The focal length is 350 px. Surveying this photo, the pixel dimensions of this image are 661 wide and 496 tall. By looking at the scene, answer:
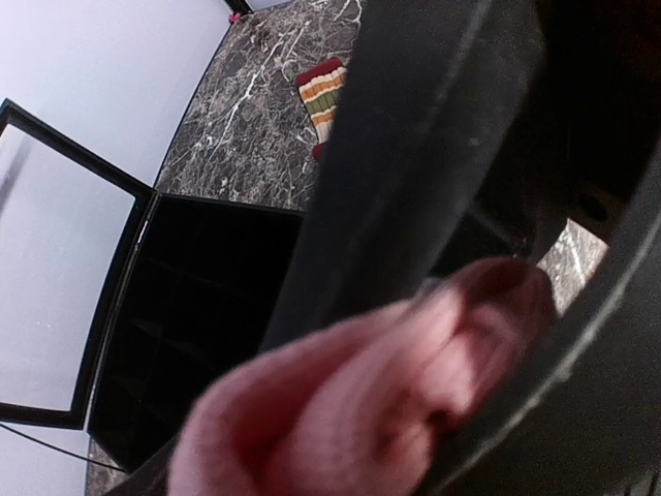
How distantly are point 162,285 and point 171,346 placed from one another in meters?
0.08

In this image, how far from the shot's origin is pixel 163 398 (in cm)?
36.0

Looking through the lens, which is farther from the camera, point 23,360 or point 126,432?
point 126,432

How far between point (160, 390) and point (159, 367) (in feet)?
0.09

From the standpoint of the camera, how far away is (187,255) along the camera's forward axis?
40.9 centimetres

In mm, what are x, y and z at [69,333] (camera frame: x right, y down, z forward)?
(-328, 109, 372)

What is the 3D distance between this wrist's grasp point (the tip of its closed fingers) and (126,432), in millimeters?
414

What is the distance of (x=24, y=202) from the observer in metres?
0.31

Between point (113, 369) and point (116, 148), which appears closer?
point (113, 369)

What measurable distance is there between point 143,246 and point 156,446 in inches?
10.13

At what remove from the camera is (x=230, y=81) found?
0.60m

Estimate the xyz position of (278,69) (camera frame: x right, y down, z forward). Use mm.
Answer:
(-75, -306, 550)

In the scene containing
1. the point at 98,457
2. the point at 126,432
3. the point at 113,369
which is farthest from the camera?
the point at 98,457

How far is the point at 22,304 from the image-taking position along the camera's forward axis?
31.2cm

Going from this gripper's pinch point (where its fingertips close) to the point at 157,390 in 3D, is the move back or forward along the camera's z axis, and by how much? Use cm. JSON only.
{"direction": "forward", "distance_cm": 27.4}

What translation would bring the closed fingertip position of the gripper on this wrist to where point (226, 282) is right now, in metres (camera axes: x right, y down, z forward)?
(-0.106, -0.018, 0.282)

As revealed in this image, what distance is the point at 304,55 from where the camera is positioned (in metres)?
0.54

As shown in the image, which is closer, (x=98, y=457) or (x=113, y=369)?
(x=113, y=369)

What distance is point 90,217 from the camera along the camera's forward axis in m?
0.39

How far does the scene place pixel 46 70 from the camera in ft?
1.23

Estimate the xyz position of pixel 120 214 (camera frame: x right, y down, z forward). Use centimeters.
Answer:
(-27.5, -4.8, 42.8)

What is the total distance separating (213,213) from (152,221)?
0.11 metres

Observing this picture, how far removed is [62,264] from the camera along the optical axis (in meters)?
0.36

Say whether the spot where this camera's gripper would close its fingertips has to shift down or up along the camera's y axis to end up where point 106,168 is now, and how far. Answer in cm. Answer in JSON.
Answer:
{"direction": "up", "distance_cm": 15.4}

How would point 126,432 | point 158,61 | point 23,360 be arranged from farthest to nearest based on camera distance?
point 158,61 → point 126,432 → point 23,360

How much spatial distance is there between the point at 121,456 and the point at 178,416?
0.370 feet

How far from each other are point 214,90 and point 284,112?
0.683 ft
